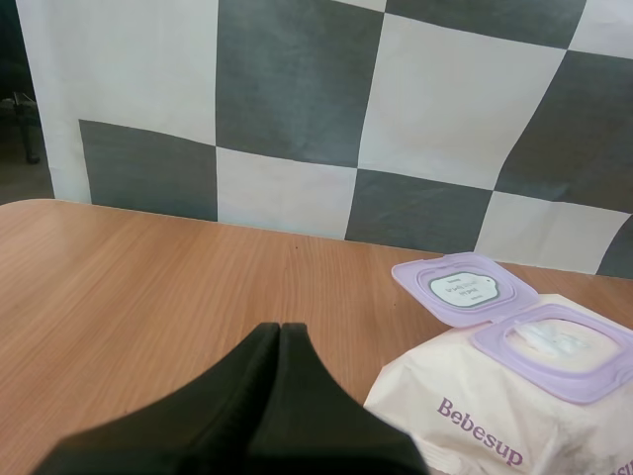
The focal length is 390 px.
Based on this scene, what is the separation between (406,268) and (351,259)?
14.6 centimetres

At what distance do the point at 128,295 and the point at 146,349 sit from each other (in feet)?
0.23

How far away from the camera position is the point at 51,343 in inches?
10.91

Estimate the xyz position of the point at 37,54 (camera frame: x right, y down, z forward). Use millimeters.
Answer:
(-289, -184, 385)

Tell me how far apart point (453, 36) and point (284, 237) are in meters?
0.26

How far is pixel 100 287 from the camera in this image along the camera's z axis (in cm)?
33.5

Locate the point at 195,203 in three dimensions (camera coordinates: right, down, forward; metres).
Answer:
(-0.150, -0.039, 0.450)

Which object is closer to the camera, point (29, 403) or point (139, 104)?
point (29, 403)

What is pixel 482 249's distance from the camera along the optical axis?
459 mm

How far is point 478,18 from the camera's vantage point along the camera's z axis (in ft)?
1.04

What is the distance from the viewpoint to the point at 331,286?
0.38 metres

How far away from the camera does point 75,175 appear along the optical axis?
447 mm

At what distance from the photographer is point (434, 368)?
8.53 inches

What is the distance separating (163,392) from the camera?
25.5 cm

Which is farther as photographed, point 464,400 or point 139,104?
point 139,104

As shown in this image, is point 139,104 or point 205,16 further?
point 139,104

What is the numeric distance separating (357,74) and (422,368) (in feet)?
0.92

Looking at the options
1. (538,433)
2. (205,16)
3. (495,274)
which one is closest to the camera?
(538,433)

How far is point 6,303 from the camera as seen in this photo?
305 millimetres

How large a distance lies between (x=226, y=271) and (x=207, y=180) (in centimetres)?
11.8

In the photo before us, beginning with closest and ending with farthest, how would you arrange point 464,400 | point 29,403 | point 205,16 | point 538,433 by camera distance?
point 538,433 → point 464,400 → point 29,403 → point 205,16

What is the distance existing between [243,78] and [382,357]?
0.29 m

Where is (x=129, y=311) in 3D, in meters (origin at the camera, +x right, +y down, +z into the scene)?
(-0.160, 0.061, 0.314)
